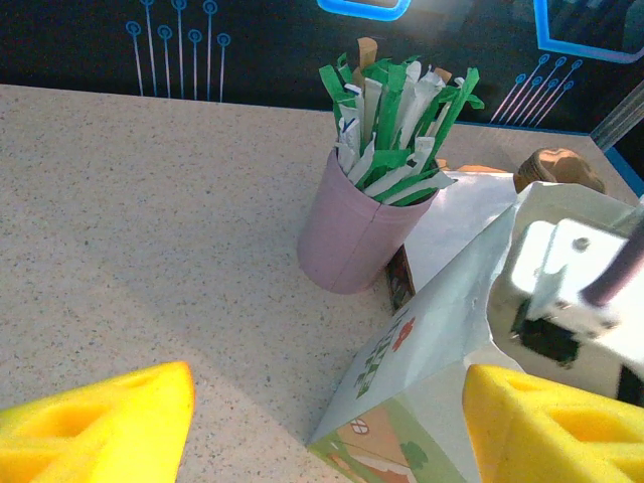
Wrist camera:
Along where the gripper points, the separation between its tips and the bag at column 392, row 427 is 7 centimetres.
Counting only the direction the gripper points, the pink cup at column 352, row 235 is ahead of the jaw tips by 25 centimetres.
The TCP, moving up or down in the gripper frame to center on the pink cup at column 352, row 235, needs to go 9 centimetres down.
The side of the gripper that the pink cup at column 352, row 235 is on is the right.
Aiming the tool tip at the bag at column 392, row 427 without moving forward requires 4 centimetres to the right and 11 centimetres down.
